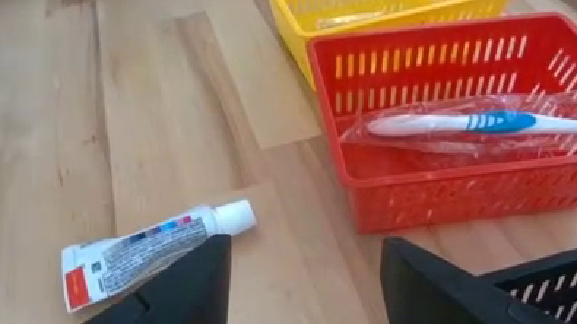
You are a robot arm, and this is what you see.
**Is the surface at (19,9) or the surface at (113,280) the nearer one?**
The surface at (113,280)

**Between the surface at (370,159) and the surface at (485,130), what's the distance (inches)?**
2.6 in

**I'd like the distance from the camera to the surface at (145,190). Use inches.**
11.0 in

